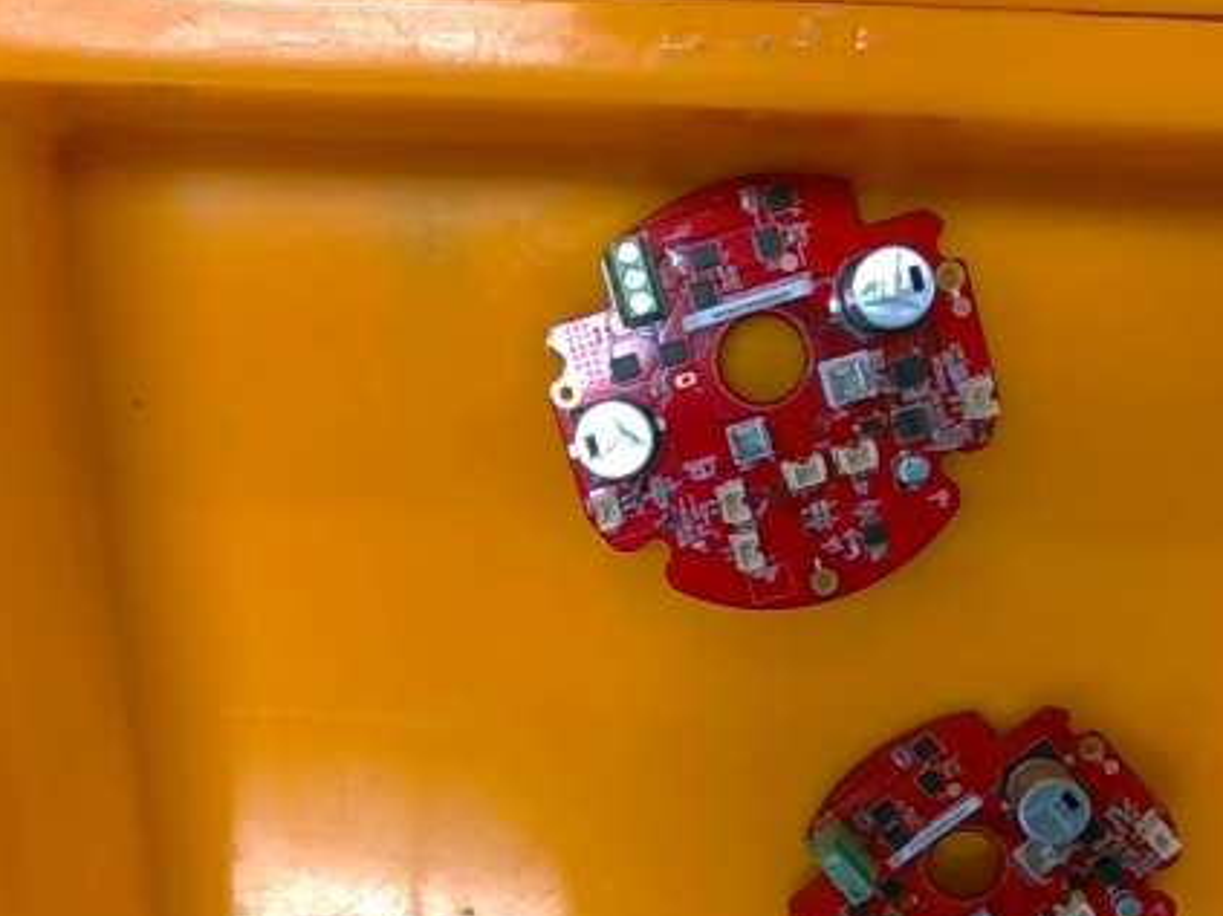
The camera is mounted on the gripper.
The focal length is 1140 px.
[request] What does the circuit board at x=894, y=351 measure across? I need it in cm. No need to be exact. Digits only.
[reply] 9
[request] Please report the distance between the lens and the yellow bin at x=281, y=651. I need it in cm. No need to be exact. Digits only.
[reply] 28
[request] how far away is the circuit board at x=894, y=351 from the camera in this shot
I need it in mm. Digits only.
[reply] 237
